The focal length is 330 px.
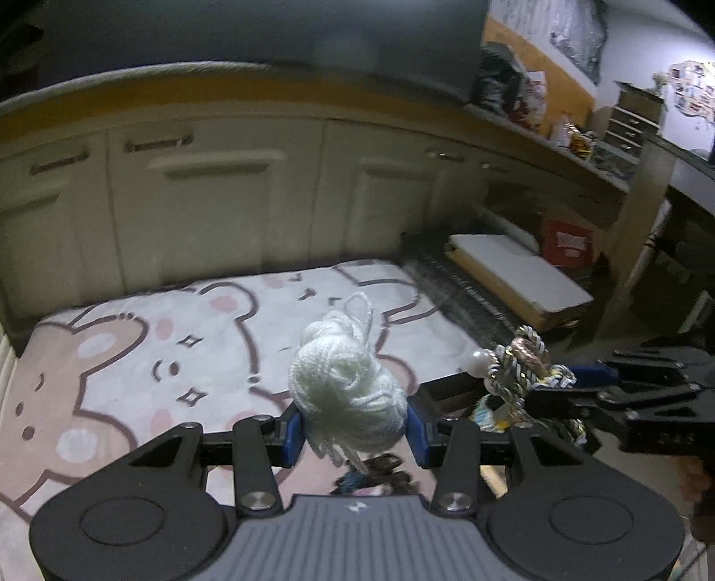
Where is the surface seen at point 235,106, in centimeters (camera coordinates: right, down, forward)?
(-17.2, -31.3, 37.7)

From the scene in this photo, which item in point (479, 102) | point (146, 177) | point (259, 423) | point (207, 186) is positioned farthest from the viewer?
point (479, 102)

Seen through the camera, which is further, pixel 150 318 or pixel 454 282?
pixel 454 282

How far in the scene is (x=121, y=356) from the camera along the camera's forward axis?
14.84 inches

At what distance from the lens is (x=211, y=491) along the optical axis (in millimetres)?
274

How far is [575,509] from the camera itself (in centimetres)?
4.7

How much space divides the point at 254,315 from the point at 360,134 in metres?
0.358

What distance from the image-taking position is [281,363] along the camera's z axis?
0.430m

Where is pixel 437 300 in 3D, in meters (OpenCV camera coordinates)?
(0.154, -0.046, 0.615)

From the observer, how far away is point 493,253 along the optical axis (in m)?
0.571

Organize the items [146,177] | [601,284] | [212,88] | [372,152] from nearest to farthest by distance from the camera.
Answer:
[212,88] → [146,177] → [372,152] → [601,284]

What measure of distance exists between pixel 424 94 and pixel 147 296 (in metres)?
0.590

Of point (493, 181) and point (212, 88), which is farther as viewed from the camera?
point (493, 181)

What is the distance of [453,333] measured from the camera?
0.553 metres

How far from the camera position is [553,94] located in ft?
4.156

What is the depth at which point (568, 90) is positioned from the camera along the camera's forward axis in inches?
50.84

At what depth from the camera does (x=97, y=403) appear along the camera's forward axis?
312 millimetres

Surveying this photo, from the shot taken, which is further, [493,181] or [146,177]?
[493,181]

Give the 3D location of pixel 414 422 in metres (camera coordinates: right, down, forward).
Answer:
(0.022, 0.037, 0.120)

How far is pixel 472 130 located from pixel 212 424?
0.702m

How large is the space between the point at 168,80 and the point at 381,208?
46.4 centimetres

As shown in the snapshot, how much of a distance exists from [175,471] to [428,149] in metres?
0.680

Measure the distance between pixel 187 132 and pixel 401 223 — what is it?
46.4 centimetres
